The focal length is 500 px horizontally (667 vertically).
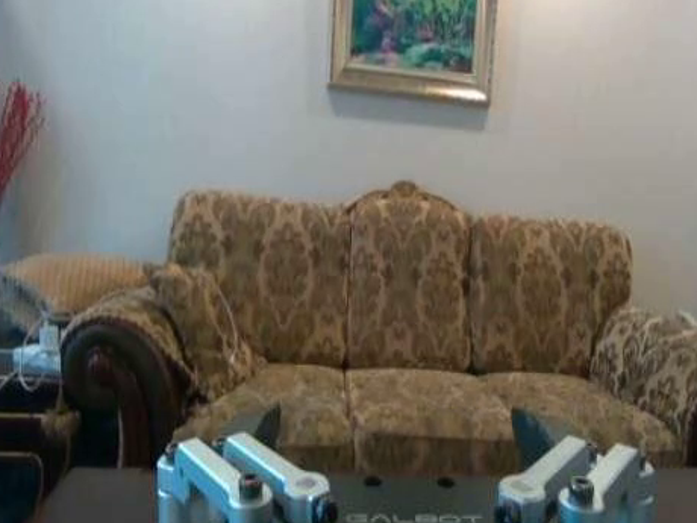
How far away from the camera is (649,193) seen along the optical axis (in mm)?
2452

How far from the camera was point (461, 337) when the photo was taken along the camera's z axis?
2061 millimetres

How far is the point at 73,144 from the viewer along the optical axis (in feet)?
7.443

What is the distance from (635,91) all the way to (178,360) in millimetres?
2338

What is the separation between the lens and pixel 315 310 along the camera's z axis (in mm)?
2032

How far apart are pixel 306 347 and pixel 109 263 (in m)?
0.819

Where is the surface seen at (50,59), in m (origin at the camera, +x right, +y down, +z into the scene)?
(-1.323, -0.675, 2.247)

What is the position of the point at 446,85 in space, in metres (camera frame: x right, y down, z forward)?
(0.479, -0.643, 2.370)

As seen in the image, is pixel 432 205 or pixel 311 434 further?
pixel 432 205

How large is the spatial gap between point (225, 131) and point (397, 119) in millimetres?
812

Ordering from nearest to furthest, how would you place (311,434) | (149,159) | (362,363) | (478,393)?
(311,434)
(478,393)
(362,363)
(149,159)

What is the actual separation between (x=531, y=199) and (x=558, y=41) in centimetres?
59.9

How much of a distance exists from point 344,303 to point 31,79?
5.216 ft

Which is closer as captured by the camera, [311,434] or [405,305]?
[311,434]

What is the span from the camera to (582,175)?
242.7 centimetres

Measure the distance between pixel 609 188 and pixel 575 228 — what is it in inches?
17.40

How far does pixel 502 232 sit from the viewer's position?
6.998ft

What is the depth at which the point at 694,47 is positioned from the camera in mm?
2419

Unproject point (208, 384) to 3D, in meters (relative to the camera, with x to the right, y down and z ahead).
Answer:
(-0.436, 0.287, 1.572)

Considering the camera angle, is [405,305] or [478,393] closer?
[478,393]

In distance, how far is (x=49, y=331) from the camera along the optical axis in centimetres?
162.4

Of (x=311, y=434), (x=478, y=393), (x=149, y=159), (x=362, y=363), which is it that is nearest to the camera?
(x=311, y=434)

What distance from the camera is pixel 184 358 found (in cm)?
158.3
